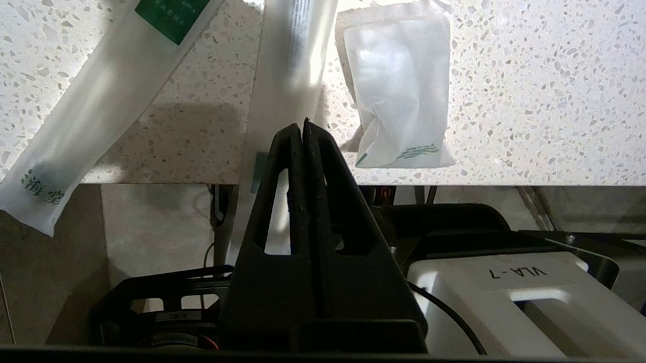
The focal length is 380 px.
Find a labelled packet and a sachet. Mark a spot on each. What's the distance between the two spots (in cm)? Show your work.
Labelled packet: at (129, 76), depth ≈ 18.2 cm
Sachet: at (399, 87), depth ≈ 19.6 cm
Offset in the image plane ≈ 13.4 cm
Depth offset = 19.6 - 18.2 = 1.4 cm
Total distance = √(offset in the image plane² + depth offset²) = √(13.4² + 1.4²) = 13.5 cm
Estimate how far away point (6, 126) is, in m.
0.199
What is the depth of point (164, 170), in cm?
22.1
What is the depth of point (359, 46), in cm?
19.3
